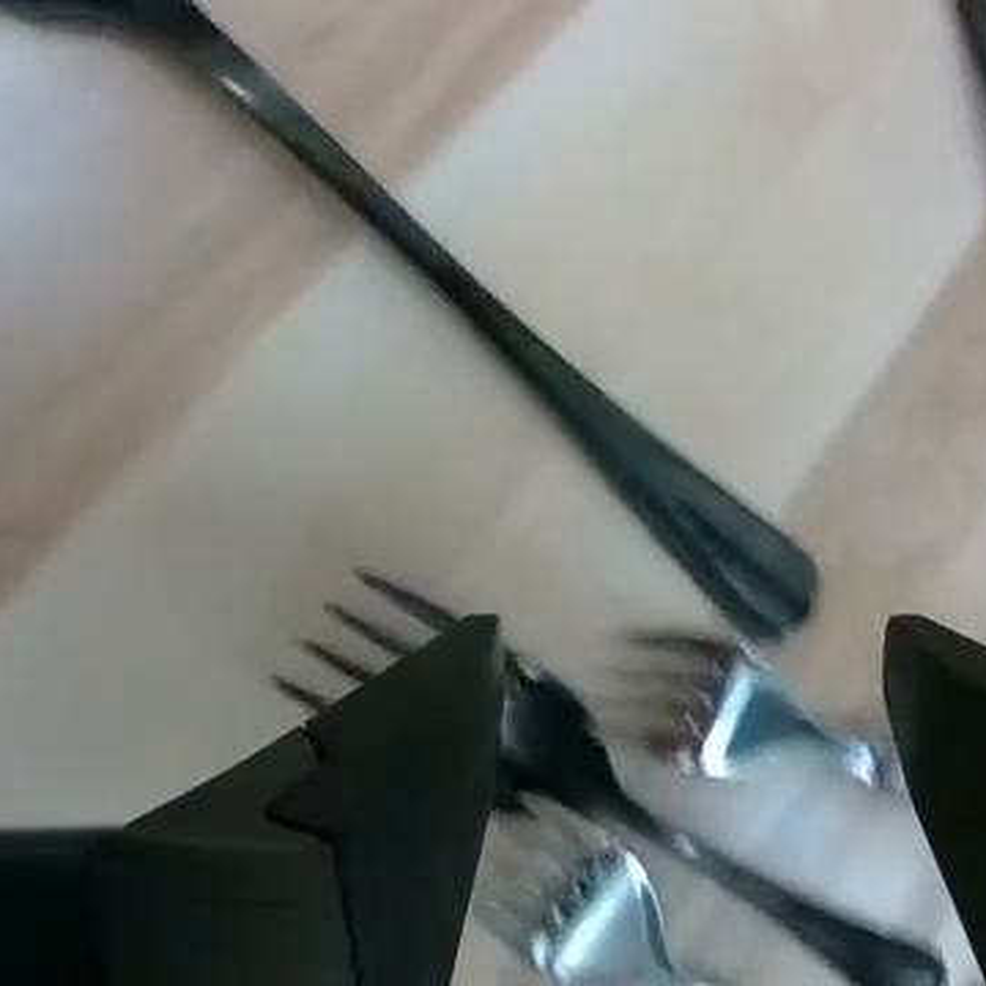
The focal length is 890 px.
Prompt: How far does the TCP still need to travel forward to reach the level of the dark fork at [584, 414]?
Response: 4.2 cm

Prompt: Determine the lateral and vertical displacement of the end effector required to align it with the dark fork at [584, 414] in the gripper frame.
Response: Left: 1.5 cm, up: 2.0 cm

